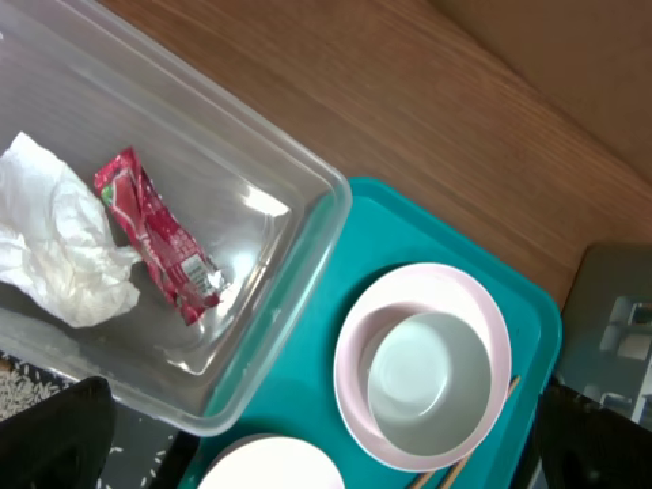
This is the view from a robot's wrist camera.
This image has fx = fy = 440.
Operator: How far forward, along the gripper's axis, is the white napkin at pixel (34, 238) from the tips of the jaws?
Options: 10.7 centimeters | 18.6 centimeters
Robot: 18.6 centimeters
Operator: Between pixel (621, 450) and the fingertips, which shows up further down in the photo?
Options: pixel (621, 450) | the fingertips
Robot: pixel (621, 450)
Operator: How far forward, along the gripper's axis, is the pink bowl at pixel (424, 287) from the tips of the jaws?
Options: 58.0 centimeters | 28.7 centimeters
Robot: 28.7 centimeters
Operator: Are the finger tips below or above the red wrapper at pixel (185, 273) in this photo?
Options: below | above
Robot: below
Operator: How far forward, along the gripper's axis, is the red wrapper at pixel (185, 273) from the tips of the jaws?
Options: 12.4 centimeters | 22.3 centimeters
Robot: 22.3 centimeters
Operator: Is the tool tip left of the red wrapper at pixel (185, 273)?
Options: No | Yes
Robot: No
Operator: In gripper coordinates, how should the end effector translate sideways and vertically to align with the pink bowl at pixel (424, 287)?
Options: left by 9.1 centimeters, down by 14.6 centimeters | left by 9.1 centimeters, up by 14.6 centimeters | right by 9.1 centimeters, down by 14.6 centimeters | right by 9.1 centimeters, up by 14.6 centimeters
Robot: right by 9.1 centimeters, down by 14.6 centimeters
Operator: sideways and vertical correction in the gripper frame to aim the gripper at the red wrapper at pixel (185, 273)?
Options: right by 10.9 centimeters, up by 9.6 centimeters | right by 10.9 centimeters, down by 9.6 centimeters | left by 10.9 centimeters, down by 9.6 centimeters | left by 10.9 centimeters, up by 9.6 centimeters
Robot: left by 10.9 centimeters, down by 9.6 centimeters
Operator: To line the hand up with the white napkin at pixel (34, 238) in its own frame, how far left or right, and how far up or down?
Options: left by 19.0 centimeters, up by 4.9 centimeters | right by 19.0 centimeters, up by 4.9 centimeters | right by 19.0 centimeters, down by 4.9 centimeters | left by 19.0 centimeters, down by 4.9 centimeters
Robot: left by 19.0 centimeters, down by 4.9 centimeters
